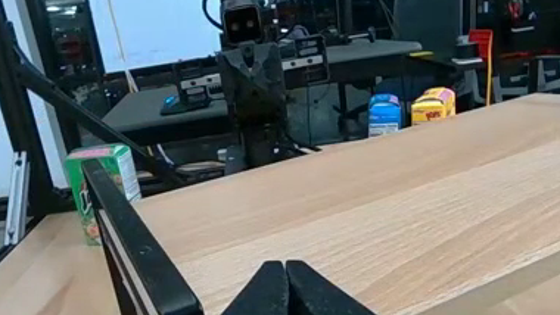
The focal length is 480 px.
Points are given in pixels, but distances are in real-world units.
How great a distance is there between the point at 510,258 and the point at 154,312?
0.460 ft

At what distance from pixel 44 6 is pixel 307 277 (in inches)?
154.35

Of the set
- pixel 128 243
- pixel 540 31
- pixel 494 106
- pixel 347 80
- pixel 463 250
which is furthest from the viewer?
pixel 540 31

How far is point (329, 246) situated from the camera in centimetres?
21.6

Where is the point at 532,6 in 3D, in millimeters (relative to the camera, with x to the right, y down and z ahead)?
(1110, -662, 2265)

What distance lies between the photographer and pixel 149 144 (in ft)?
3.633

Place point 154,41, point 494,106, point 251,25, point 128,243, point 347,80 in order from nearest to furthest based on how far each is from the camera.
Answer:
1. point 128,243
2. point 494,106
3. point 251,25
4. point 347,80
5. point 154,41

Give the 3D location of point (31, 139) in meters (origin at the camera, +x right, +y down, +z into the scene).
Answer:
(-0.388, -0.029, 0.721)

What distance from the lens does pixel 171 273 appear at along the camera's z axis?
0.135 m

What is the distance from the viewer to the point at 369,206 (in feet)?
0.831

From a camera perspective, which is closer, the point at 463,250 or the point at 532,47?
the point at 463,250

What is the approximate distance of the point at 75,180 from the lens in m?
0.586

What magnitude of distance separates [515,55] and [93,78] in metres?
2.731

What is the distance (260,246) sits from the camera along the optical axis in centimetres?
22.3

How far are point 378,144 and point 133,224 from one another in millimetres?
232

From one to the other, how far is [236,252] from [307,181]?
0.096 m

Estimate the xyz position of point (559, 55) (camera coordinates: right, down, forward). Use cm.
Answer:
(130.3, -47.4, 239.2)

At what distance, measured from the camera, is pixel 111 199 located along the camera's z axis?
0.207m

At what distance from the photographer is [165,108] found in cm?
114.4

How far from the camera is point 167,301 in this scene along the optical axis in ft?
0.395

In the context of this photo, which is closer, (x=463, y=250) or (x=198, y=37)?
(x=463, y=250)

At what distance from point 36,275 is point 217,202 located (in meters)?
0.371

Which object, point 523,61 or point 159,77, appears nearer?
point 523,61
